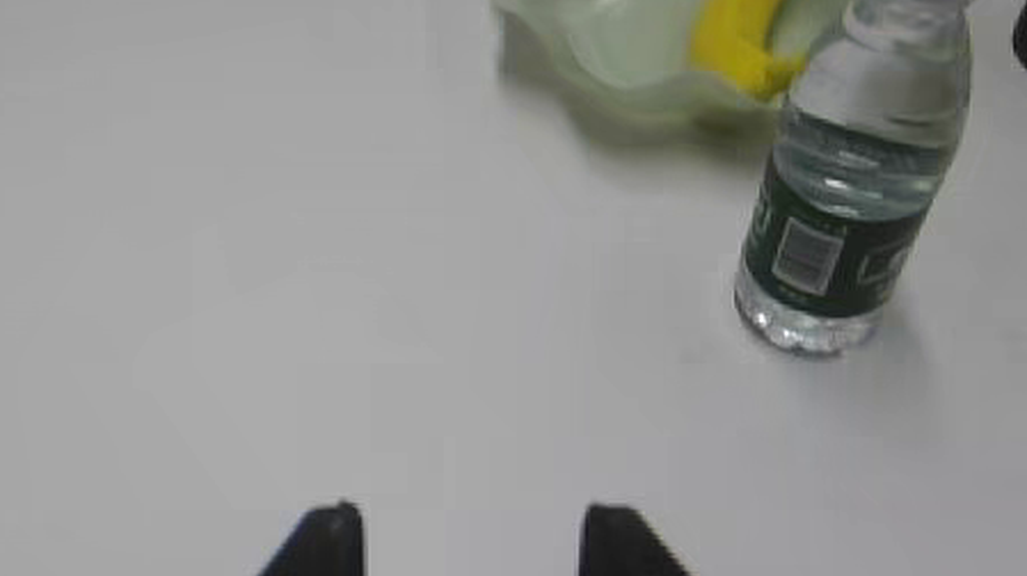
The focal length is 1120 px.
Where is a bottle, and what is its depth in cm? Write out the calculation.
Pixel: (854, 168)
Edge pixels: (784, 99), (954, 156)
Size in the image = √((954 - 784)² + (156 - 99)²) = 179 px
Real size ≈ 5.8 cm
Depth = focal length × real size / size in the image = 1120 × 5.8 / 179 = 36.3 cm
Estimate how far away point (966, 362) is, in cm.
44.7
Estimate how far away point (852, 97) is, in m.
0.36
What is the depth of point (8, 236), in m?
0.49
